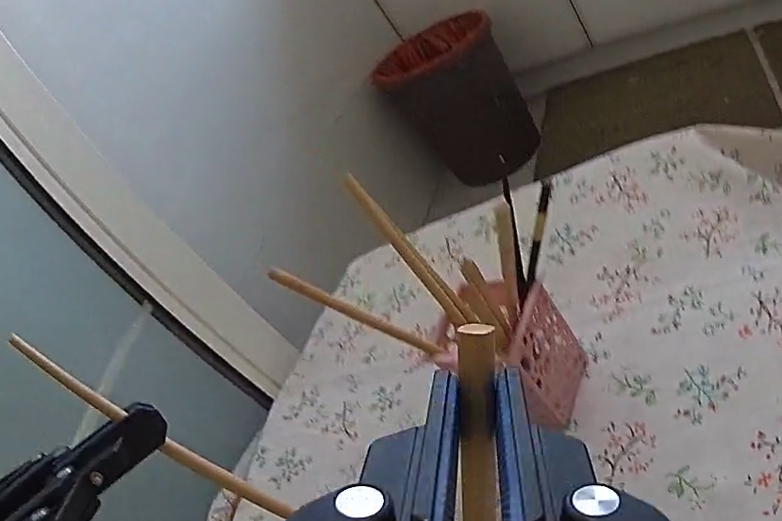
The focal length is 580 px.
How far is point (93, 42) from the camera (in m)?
0.614
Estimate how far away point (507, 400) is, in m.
0.107
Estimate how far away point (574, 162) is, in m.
1.106
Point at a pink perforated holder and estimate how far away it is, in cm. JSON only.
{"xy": [547, 354], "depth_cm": 40.9}
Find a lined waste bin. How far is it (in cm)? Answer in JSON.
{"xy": [448, 82], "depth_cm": 103.3}
